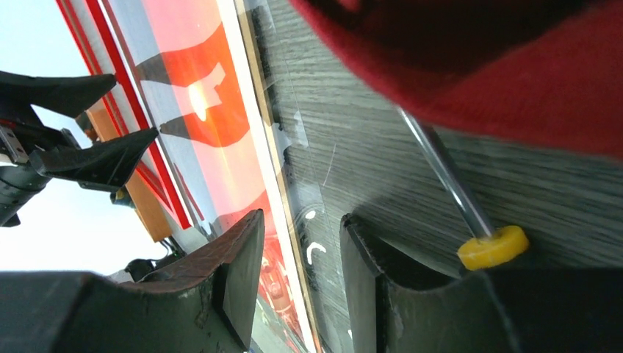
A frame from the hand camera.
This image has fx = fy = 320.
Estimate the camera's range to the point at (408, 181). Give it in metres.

0.111 m

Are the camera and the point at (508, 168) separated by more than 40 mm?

Yes

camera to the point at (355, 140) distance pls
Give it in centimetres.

12.3 cm

